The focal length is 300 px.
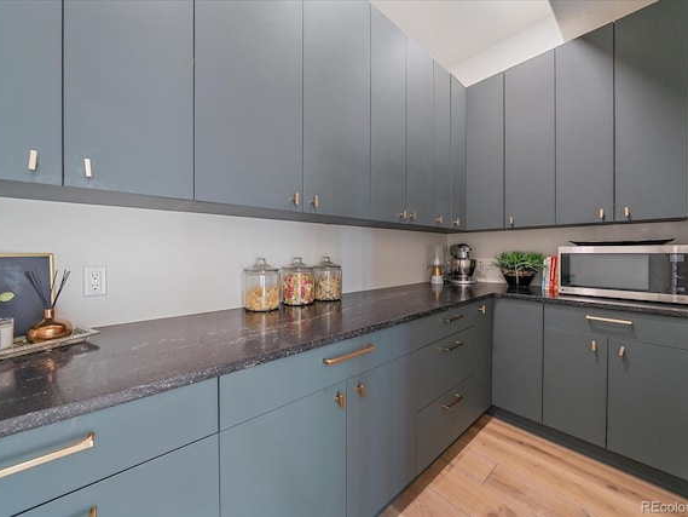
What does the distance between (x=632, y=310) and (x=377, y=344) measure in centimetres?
144

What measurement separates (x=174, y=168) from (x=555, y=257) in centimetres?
261

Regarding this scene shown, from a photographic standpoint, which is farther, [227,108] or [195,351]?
[227,108]

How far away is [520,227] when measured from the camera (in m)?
2.35

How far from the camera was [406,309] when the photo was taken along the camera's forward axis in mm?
1529

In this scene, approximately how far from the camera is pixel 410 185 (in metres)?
2.00

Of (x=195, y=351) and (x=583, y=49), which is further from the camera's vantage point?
(x=583, y=49)

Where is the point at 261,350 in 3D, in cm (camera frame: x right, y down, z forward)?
(-25, 28, 91)

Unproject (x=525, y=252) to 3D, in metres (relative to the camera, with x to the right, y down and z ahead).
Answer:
(1.49, -0.05, 2.55)

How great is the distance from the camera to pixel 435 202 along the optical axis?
2.24 meters

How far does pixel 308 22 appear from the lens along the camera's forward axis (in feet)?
4.49

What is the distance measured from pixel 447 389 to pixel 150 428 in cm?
148

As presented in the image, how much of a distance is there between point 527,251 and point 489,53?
1.86 metres

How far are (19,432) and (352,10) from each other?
2.00 metres

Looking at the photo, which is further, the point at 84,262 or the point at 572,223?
the point at 572,223

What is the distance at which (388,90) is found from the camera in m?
1.79

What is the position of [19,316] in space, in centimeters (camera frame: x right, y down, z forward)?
(-107, 19, 95)

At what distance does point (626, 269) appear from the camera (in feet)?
6.03

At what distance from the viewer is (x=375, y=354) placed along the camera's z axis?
1.23 meters

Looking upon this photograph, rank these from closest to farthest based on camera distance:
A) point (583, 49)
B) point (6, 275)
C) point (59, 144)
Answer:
point (59, 144), point (6, 275), point (583, 49)

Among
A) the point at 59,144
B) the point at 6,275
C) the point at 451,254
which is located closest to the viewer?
the point at 59,144

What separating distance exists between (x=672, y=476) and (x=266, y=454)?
6.76 ft

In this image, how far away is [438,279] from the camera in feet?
8.64
